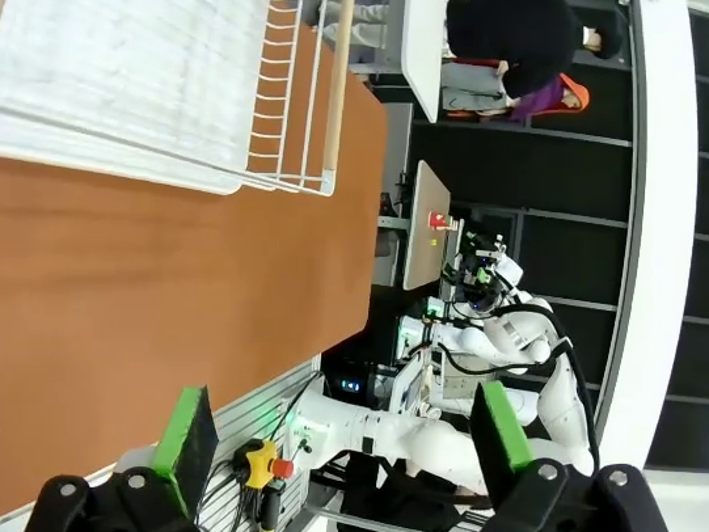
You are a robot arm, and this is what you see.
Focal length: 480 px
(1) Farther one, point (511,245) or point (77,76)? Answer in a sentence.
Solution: I'd go with point (511,245).
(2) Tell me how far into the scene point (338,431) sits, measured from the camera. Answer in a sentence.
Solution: I'd estimate 1.04 m.
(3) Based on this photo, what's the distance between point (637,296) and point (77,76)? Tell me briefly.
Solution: approx 3.92 m
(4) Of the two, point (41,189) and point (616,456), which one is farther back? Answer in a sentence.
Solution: I think point (616,456).
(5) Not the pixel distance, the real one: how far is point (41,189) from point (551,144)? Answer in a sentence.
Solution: It comes to 3.91 m.
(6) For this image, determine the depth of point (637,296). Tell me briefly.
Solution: Around 3.33 m.
